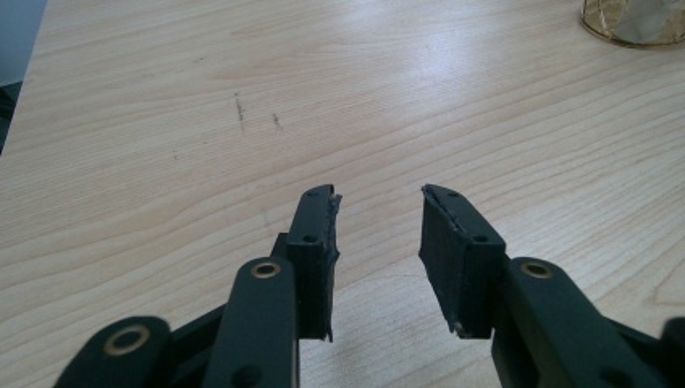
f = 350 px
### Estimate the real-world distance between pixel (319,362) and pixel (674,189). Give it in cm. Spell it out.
nineteen centimetres

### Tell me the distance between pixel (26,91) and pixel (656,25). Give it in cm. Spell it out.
forty-four centimetres

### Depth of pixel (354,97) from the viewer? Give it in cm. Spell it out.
twenty-three centimetres

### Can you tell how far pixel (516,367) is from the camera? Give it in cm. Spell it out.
seven centimetres

